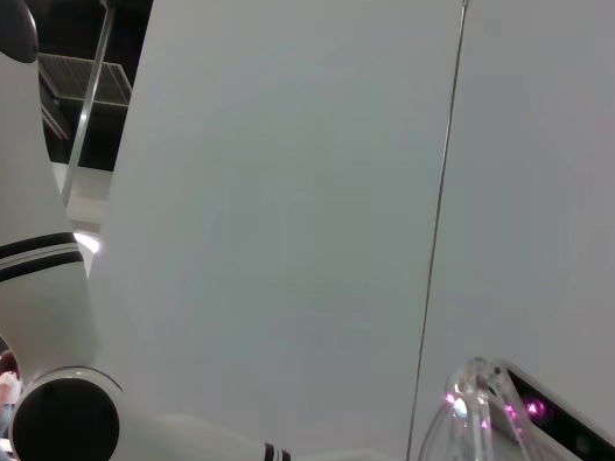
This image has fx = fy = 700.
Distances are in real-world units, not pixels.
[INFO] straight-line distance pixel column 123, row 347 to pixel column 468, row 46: 56 cm
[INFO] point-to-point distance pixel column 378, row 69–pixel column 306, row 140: 13 cm
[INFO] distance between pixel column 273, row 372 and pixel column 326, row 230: 17 cm
